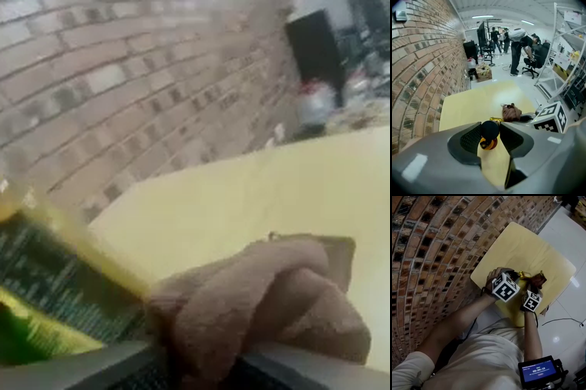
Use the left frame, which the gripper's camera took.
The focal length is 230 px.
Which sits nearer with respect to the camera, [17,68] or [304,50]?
[17,68]

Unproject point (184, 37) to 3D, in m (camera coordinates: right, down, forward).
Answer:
(-0.041, -0.582, 0.790)

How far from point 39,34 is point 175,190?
0.47 m

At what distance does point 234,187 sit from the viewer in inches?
11.92

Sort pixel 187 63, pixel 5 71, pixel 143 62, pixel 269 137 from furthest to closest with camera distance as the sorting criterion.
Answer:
1. pixel 269 137
2. pixel 187 63
3. pixel 143 62
4. pixel 5 71

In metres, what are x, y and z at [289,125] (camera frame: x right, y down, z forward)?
(0.671, -0.509, 1.596)

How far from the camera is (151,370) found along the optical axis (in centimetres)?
7.2

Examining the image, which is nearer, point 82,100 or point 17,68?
point 17,68

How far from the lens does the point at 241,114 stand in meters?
1.06

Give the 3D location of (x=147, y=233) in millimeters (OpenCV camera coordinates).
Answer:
(-66, 52, 314)

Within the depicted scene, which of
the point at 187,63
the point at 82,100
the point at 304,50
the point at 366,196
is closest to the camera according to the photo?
the point at 366,196

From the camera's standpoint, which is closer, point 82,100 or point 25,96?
point 25,96

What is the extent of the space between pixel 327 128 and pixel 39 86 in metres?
1.52

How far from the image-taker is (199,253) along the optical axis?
0.22 metres

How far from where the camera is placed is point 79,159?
485 millimetres

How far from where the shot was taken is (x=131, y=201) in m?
0.47

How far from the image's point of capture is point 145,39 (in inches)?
25.61

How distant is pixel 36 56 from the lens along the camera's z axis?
415 millimetres

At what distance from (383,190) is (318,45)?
2.28 m

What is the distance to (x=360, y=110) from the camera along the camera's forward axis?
1407mm

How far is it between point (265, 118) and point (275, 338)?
135.0 cm

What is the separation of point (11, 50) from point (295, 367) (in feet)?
2.06

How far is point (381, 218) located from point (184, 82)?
76.1cm
